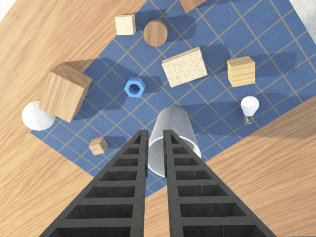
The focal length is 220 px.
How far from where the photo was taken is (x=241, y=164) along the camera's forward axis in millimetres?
488

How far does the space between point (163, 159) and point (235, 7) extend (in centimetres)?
27.0

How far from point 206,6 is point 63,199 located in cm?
57.7

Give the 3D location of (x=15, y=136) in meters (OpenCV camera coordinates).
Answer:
(-0.320, 0.039, 0.490)

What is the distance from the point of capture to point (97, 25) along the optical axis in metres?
0.357

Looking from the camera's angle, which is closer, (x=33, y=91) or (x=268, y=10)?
(x=268, y=10)

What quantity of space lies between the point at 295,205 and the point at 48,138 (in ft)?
2.009

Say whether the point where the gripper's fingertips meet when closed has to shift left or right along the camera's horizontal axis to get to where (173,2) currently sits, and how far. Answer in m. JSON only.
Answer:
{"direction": "right", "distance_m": 0.025}

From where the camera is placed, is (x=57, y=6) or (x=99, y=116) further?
(x=99, y=116)

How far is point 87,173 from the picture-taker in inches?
21.06

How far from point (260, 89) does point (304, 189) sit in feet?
0.981

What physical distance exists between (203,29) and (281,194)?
0.435 m

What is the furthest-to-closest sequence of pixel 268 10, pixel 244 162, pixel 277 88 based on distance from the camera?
pixel 244 162
pixel 277 88
pixel 268 10

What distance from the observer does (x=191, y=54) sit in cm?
34.8

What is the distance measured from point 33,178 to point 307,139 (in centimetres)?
64.1

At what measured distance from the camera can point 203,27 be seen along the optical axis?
347 millimetres

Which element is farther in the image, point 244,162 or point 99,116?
point 244,162

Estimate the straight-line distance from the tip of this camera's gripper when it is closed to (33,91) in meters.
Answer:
0.391

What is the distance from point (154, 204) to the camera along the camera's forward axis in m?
0.580

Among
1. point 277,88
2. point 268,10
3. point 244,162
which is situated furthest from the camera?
point 244,162

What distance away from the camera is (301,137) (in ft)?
1.447

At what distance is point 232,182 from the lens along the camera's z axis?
51.9cm

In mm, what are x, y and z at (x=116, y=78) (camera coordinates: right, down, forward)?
(-77, -73, 402)

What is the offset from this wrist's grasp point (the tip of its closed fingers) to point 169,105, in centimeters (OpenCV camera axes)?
(2.3, -3.7, 29.5)

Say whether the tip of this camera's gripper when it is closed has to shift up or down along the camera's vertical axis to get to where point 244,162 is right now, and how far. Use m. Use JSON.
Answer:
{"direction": "down", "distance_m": 0.087}

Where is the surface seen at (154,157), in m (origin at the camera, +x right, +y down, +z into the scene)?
(-0.006, 0.068, 0.377)

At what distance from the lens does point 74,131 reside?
47.1cm
